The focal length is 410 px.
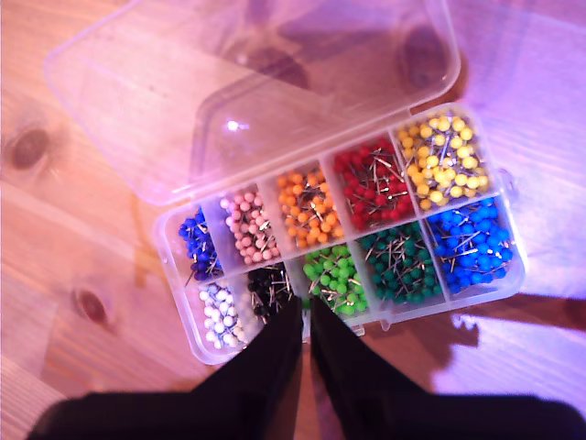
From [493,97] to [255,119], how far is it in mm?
88

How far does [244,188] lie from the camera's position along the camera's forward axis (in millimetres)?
161

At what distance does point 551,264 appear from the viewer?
0.14 m

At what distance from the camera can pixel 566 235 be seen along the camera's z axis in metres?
0.14

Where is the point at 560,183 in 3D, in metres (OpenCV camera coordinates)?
(0.087, -0.013, 0.138)

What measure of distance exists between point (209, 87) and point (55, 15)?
87mm

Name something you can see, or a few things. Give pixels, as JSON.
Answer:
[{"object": "clear plastic organiser box", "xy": [275, 69]}]

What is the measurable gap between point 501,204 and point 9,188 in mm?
227

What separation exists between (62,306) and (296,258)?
0.13 metres

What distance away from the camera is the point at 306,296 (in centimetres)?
15.4

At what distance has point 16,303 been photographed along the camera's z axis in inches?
8.66

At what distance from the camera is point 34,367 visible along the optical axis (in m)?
0.22

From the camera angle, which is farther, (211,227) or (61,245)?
(61,245)

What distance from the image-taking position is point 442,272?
14.3 centimetres

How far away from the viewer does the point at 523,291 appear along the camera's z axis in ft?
0.48

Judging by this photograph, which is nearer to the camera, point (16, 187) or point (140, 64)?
point (140, 64)

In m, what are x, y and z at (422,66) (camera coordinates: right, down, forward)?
(0.043, -0.055, 0.146)

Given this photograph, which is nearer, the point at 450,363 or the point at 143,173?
the point at 450,363
